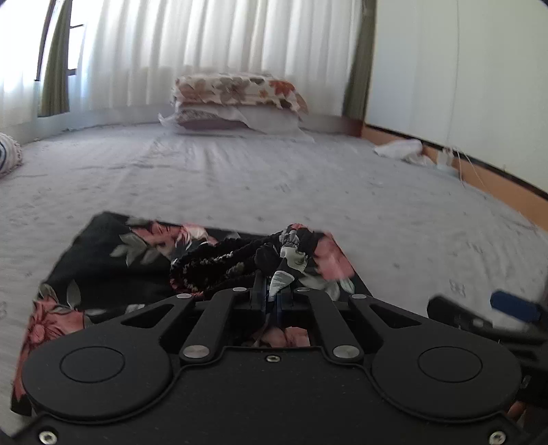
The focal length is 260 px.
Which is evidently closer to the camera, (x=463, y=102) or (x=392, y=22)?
(x=463, y=102)

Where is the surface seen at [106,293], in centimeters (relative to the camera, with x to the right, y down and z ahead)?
(-16.0, 7.4, 19.8)

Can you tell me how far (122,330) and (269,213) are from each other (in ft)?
1.259

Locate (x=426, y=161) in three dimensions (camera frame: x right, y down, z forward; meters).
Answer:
(0.770, -0.272, 1.108)

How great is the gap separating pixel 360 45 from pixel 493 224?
67.09 inches

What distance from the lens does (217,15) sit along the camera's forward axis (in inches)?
49.92

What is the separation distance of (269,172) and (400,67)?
1.308 metres

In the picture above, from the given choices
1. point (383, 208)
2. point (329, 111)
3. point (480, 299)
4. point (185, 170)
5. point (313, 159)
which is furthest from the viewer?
point (329, 111)

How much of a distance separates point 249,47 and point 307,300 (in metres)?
1.756

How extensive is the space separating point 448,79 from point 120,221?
4.925ft

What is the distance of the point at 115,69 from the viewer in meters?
1.208

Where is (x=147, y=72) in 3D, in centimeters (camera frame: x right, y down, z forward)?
(-81.0, -91.8, 130.4)

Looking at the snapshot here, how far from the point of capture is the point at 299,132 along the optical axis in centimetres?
133.1

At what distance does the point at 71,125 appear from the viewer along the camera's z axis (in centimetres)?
126.4

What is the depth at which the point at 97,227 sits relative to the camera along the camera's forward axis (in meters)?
0.270

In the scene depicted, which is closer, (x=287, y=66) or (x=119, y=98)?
(x=119, y=98)

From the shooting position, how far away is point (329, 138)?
60.96 inches

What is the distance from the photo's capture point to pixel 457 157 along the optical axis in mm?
999

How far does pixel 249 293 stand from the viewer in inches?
4.17

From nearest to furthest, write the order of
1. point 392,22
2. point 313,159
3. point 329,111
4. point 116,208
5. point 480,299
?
point 480,299 → point 116,208 → point 313,159 → point 392,22 → point 329,111

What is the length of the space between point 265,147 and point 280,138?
0.265 meters

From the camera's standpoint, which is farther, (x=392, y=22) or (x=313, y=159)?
(x=392, y=22)

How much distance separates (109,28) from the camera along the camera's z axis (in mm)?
1052
